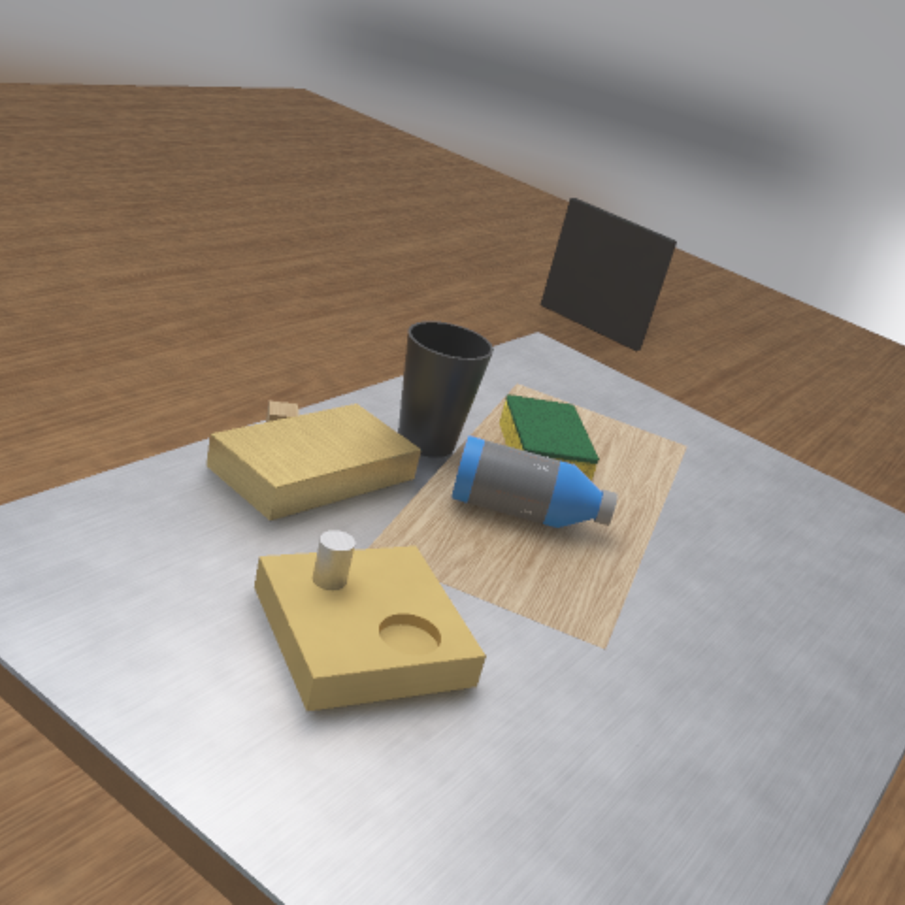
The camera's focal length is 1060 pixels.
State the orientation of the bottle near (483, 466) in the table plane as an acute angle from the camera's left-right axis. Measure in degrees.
9 degrees

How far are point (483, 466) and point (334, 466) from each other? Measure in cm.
12.6 cm

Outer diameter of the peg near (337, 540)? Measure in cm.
2.4 cm

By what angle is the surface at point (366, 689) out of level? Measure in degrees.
90 degrees

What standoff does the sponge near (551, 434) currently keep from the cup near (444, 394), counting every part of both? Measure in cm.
5.0 cm

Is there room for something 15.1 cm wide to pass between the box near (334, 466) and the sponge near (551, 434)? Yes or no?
No

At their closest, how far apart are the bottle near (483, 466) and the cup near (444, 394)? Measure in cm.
3.6 cm

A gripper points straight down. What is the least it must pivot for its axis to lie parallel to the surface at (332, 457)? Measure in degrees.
90 degrees

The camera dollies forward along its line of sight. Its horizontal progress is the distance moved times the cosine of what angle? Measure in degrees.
28 degrees

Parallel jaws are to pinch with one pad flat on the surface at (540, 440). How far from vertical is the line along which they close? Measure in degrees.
1 degree

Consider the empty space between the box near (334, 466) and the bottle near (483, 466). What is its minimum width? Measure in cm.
3.7 cm

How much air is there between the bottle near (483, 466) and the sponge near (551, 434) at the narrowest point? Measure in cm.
3.0 cm

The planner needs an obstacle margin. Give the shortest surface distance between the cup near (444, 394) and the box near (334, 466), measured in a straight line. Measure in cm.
2.7 cm

